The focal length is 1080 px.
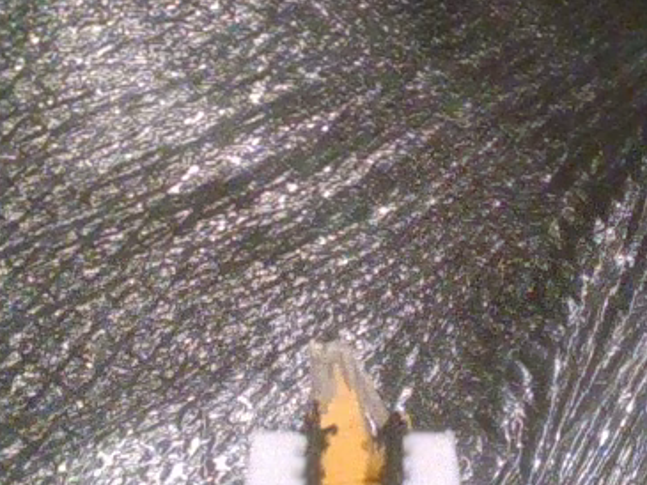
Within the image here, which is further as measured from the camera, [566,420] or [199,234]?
[566,420]

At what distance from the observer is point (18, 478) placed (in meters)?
0.32

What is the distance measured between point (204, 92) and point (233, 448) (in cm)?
10.8

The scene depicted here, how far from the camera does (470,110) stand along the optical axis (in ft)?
1.12

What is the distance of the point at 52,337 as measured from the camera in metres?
0.32

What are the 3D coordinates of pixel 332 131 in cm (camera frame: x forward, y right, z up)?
(33.1, 0.3, 3.4)

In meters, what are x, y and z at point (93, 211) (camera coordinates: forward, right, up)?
(0.316, -0.067, 0.009)

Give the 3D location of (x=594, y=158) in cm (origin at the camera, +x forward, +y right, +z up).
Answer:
(35.2, 8.9, 2.8)

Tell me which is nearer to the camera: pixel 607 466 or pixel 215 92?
pixel 215 92

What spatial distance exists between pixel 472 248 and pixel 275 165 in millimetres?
69

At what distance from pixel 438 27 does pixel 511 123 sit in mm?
39

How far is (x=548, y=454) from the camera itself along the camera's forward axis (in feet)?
1.17

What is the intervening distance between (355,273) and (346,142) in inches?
1.61

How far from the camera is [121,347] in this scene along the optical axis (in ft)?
1.05

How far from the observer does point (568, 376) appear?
35.4cm

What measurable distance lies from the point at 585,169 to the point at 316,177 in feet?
0.30

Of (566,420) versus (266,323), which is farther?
(566,420)

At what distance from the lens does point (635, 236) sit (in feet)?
1.17

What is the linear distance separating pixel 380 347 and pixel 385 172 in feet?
0.18

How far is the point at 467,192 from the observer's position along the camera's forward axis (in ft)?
1.12

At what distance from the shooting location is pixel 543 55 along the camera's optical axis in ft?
1.14
